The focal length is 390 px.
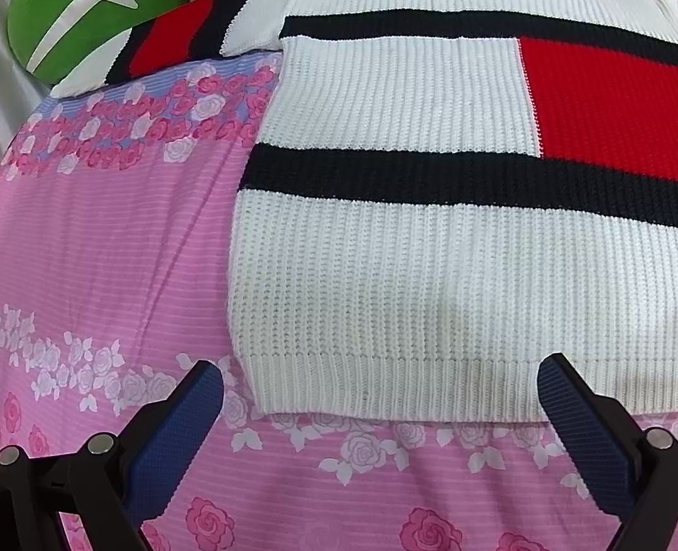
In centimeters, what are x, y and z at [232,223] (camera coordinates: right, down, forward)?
(-7.9, -3.8, 27.6)

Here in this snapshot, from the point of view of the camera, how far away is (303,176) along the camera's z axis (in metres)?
0.28

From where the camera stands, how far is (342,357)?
22.6 centimetres

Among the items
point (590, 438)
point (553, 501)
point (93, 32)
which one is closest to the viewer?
point (590, 438)

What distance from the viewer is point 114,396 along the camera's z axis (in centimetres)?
26.0

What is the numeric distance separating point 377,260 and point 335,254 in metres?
0.03

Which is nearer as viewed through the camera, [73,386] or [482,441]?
[482,441]

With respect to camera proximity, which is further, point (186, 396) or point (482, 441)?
point (482, 441)

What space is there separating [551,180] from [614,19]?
28.4 cm

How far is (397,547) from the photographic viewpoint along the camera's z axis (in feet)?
0.61

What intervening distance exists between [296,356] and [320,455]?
63 millimetres

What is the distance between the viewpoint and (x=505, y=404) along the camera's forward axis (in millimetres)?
199

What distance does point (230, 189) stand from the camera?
0.30 metres

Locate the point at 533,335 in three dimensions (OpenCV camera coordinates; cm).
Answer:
(11.5, 3.7, 20.7)

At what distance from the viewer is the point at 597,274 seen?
0.689ft

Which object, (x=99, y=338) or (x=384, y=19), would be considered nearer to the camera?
(x=99, y=338)

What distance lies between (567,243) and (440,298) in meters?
0.10

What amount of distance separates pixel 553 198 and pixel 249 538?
1.008 feet

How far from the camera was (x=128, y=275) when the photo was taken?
0.30 metres

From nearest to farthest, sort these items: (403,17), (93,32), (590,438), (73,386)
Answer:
(590,438) < (73,386) < (403,17) < (93,32)

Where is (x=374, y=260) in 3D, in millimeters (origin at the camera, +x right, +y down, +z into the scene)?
(22, -10, 246)

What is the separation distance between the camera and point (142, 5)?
0.48m

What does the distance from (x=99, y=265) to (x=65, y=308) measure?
2.29 inches
